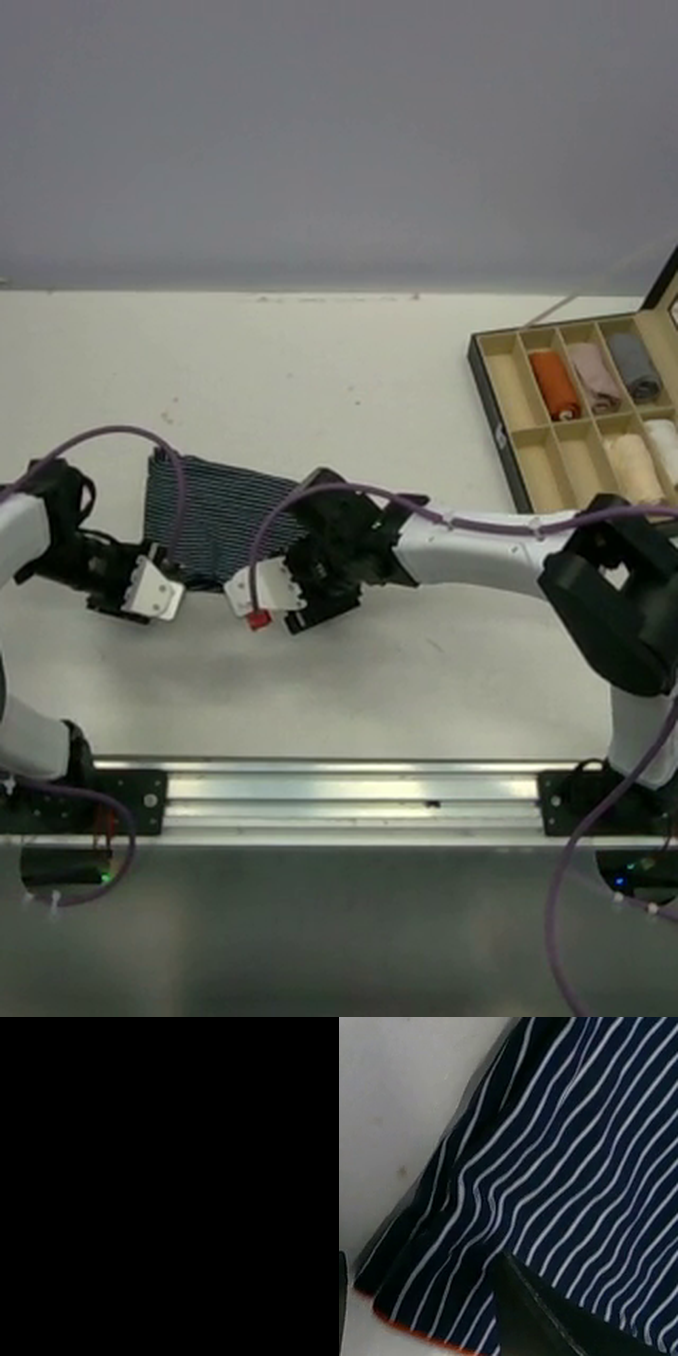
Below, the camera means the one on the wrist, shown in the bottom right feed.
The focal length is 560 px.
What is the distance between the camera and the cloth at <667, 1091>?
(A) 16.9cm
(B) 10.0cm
A
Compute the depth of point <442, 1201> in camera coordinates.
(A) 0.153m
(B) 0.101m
A
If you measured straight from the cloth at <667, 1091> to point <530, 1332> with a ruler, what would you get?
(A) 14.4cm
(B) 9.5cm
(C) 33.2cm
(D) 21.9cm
B
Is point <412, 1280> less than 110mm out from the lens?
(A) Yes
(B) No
B
